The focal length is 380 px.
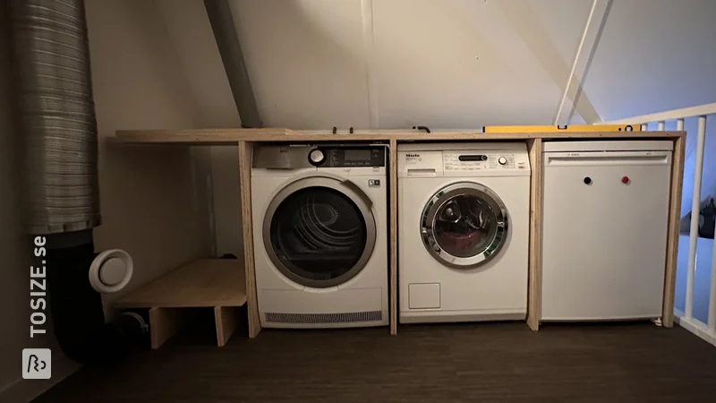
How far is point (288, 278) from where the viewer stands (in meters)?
1.78

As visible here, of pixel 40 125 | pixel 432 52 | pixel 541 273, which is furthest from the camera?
pixel 432 52

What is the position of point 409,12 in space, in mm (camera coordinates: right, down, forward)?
(269, -991, 1986)

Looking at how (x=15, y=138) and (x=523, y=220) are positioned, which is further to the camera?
(x=523, y=220)

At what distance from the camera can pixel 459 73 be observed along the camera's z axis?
2.26 metres

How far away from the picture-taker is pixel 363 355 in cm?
159

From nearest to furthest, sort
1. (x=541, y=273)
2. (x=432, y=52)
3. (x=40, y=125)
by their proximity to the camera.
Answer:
(x=40, y=125) → (x=541, y=273) → (x=432, y=52)

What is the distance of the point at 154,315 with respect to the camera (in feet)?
5.44

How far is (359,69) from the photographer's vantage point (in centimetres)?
224

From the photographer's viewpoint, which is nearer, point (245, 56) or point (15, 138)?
point (15, 138)

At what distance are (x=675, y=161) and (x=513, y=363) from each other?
3.84 ft

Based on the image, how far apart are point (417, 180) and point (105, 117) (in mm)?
1394

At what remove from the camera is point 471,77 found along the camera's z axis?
2.27 metres

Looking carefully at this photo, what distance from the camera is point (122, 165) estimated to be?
174cm

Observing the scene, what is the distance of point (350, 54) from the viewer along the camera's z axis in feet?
7.14

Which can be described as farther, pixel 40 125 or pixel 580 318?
pixel 580 318

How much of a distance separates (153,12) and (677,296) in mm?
3588

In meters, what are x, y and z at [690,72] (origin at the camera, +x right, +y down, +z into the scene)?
(1.94, -0.75, 2.21)

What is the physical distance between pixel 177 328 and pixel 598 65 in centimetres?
268

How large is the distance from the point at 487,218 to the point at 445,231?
0.21m

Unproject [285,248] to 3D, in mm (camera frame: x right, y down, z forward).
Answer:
(-339, 221, 1785)

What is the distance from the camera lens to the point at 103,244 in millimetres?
1613

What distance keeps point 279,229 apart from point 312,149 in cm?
41
